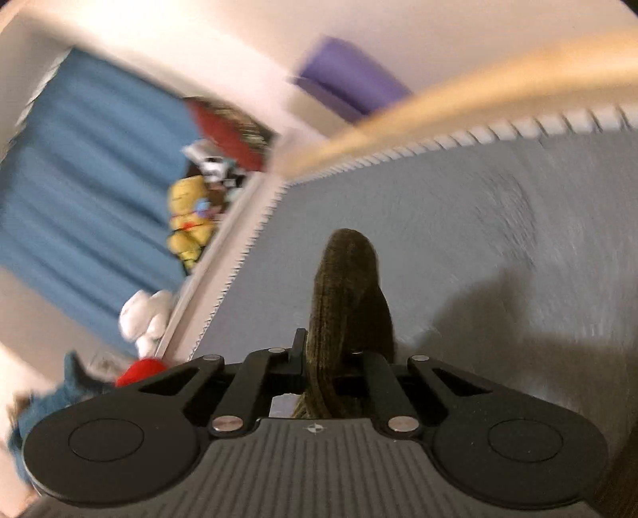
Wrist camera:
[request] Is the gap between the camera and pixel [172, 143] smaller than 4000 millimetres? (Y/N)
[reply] Y
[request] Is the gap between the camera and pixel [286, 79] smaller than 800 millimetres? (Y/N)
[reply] N
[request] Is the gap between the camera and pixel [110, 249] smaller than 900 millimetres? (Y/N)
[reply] N
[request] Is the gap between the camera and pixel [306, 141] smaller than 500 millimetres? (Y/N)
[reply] N
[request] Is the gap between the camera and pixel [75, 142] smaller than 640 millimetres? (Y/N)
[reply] N
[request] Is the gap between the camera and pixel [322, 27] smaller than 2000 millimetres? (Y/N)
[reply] Y
